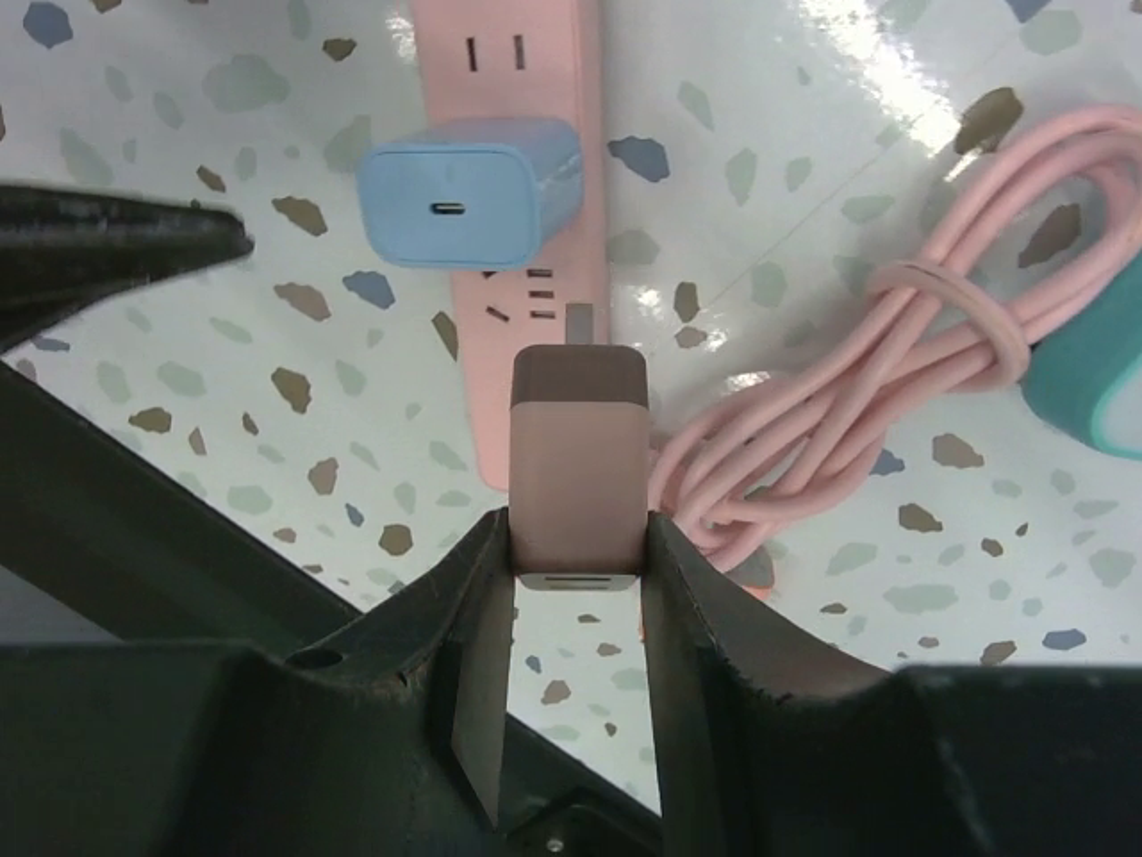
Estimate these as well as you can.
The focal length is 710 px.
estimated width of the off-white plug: 2.6 centimeters
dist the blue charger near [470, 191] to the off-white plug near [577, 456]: 6.6 centimeters
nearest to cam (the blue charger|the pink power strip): the blue charger
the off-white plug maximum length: 4.7 centimeters
